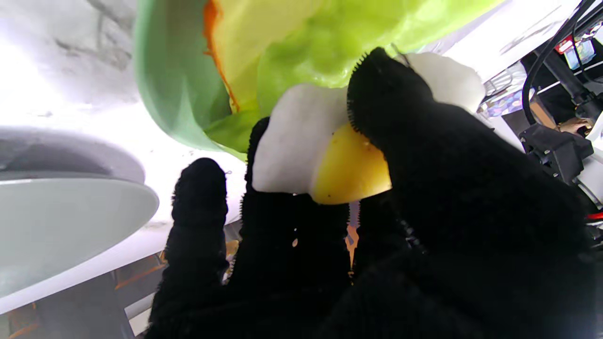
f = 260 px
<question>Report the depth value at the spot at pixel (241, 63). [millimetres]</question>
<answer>The range from the camera to the spot at pixel (241, 63) is 110 millimetres.</answer>
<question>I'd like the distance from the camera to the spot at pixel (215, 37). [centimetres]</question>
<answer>Along the camera's viewing axis, the spot at pixel (215, 37) is 9.7 centimetres out.</answer>
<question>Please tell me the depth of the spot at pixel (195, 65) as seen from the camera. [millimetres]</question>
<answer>The depth of the spot at pixel (195, 65) is 104 millimetres.</answer>
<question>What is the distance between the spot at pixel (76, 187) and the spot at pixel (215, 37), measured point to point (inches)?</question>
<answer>The estimated distance from the spot at pixel (215, 37) to the spot at pixel (76, 187) is 4.5 inches.</answer>
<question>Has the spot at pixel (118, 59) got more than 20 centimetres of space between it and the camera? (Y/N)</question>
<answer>N</answer>
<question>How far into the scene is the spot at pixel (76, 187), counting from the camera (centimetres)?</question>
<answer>In camera coordinates, the spot at pixel (76, 187) has a depth of 13.6 centimetres.</answer>
